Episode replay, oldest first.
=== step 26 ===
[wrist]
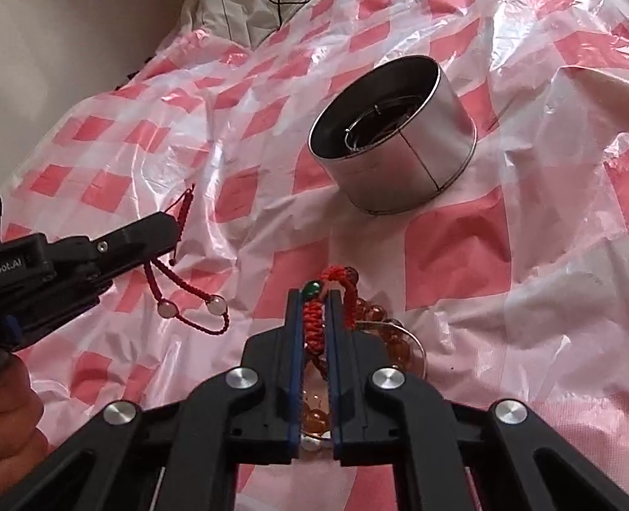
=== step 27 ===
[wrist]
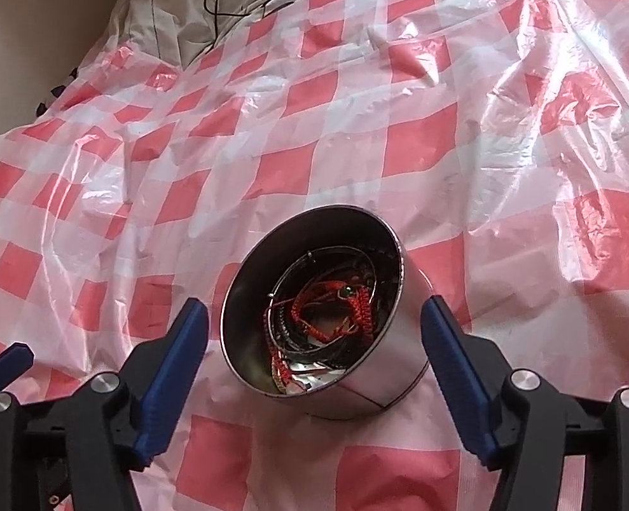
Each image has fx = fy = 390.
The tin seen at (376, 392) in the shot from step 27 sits 15.9 cm from the camera.
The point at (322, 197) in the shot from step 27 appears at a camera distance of 26.1 cm.
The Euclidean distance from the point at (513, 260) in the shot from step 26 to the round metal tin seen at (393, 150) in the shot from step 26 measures 8.3 cm.
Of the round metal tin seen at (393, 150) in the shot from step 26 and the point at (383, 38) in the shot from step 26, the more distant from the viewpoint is the point at (383, 38) in the shot from step 26.
